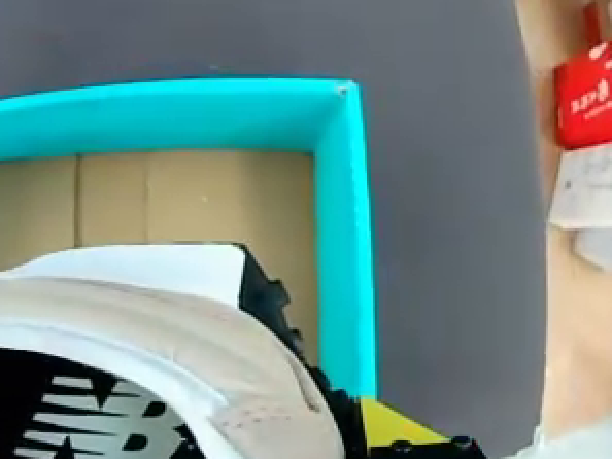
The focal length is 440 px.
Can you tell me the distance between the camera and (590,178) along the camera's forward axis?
3.583ft

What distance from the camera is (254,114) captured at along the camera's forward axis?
27.6 cm

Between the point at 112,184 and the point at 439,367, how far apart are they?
341 mm

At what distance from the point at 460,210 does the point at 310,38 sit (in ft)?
0.707

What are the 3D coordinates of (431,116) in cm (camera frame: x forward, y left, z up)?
(39.2, -11.8, 10.8)

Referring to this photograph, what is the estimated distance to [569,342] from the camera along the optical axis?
1243 mm

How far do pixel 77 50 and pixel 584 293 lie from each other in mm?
1516

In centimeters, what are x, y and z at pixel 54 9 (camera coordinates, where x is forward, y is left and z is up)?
(34.9, 25.9, 22.3)

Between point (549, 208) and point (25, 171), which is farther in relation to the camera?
point (549, 208)

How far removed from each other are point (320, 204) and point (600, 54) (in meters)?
1.150

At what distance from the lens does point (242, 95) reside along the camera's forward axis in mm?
238

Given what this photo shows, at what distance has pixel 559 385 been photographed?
1.240m

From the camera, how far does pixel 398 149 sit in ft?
1.268

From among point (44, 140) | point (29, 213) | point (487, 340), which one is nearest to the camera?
point (44, 140)

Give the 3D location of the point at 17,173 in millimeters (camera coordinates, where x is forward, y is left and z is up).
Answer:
(337, 267, 51)

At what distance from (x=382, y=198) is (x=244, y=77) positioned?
0.541ft

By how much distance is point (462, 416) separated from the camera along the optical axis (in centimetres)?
38.8

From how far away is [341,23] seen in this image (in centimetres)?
38.4

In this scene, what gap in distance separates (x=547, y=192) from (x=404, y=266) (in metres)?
1.108

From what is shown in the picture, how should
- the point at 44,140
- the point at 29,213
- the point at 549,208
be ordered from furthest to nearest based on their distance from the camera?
the point at 549,208, the point at 29,213, the point at 44,140

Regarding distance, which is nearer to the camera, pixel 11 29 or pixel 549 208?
pixel 11 29

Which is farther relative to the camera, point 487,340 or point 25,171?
point 487,340

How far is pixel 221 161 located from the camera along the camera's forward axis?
0.362 m
